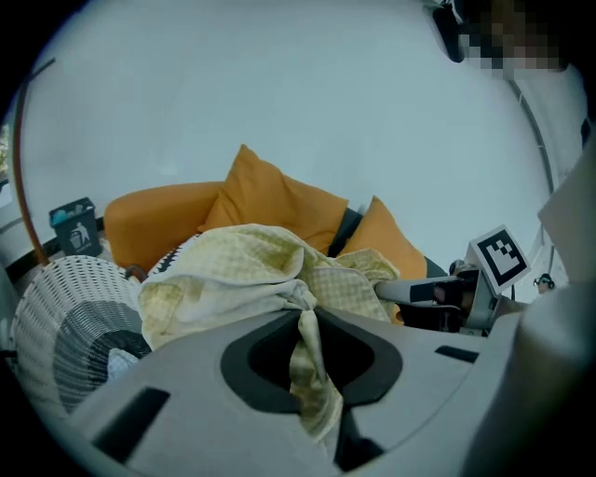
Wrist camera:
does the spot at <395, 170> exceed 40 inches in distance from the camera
No.
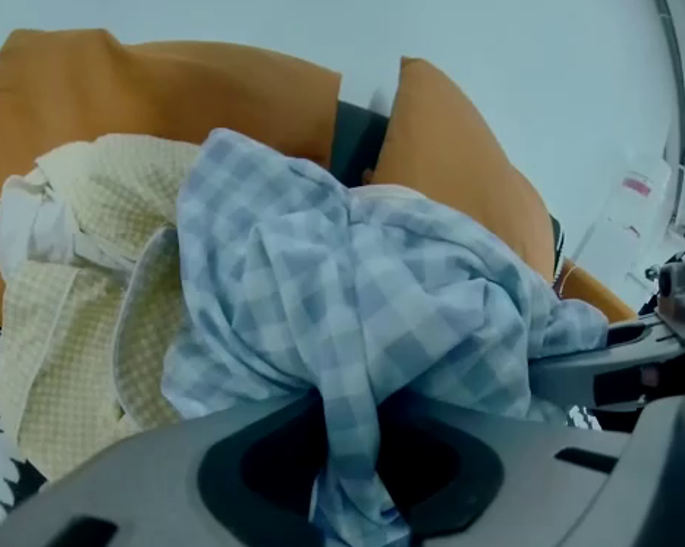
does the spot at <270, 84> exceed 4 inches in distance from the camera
Yes.
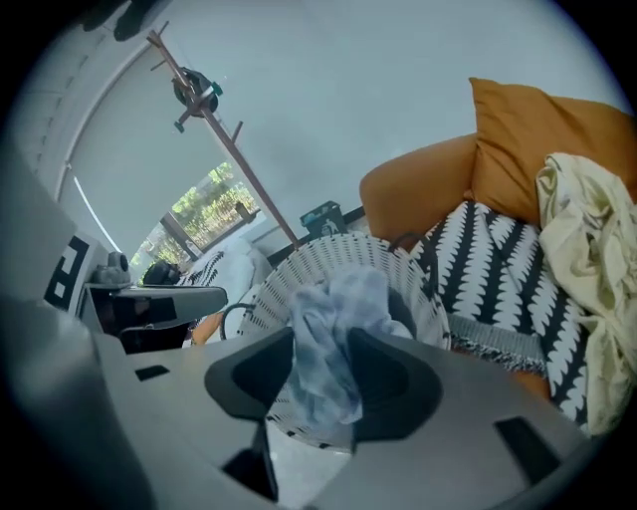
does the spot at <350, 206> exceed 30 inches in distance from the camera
Yes.
